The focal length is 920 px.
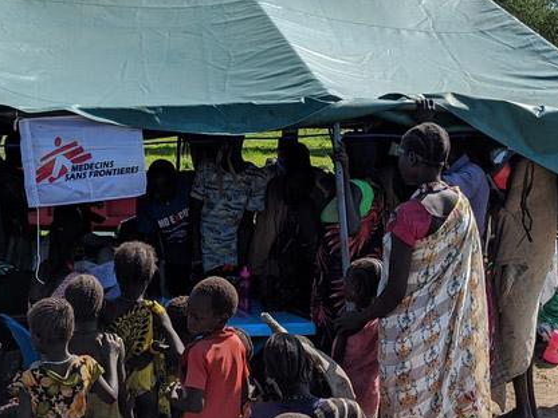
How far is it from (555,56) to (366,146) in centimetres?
152

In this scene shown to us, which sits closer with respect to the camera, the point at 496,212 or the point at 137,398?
the point at 137,398

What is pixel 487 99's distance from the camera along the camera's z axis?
5646 millimetres

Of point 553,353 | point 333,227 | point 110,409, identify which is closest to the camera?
point 110,409

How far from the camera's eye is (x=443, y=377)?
4.97 metres

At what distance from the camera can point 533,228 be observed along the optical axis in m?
6.15

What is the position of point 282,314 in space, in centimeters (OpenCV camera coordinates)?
(2, 71, 626)

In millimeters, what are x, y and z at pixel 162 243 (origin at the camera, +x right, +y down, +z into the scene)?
(-880, 259, 6943)

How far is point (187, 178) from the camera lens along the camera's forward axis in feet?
24.0

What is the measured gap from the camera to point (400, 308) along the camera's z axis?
192 inches

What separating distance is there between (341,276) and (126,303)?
188 centimetres

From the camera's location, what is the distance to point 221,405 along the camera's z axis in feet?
13.7

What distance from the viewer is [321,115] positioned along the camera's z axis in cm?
528

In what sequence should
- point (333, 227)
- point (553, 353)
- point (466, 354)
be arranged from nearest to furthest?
point (466, 354) → point (333, 227) → point (553, 353)

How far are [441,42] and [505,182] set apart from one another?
148 cm

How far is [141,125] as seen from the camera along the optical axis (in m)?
5.12

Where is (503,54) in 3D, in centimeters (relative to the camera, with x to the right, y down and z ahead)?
(164, -114, 711)

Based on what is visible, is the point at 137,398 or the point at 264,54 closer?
the point at 137,398

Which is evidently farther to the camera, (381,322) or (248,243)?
(248,243)

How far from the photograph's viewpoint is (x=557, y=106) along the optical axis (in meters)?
6.01

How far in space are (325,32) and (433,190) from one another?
2.48 meters

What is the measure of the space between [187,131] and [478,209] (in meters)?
1.90

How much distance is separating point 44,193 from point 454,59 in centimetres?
327
